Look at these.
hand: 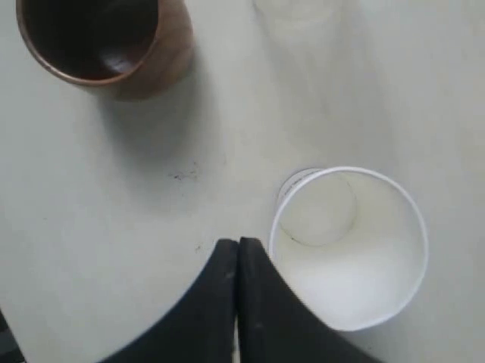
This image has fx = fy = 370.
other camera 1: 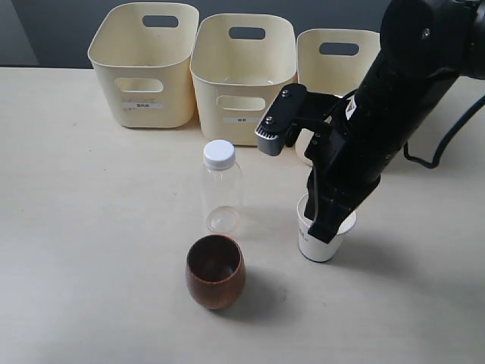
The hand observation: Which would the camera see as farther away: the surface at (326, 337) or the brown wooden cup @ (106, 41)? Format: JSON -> {"value": "brown wooden cup @ (106, 41)"}
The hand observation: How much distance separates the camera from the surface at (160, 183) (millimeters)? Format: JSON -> {"value_mm": 255}
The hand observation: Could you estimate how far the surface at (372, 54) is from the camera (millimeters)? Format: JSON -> {"value_mm": 238}
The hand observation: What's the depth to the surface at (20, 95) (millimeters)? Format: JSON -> {"value_mm": 251}
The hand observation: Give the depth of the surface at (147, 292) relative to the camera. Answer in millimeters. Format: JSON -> {"value_mm": 264}
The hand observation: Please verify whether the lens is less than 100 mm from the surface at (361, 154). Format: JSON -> {"value": false}
